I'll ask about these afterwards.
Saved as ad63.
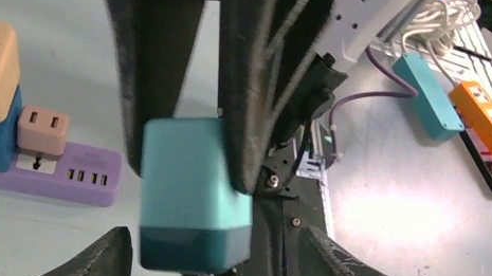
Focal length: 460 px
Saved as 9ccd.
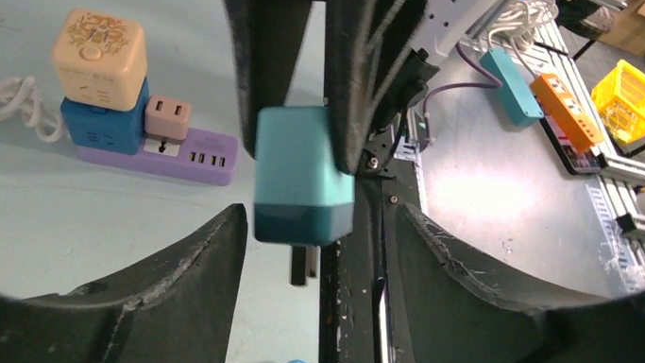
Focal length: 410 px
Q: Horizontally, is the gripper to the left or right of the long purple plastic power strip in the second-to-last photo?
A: right
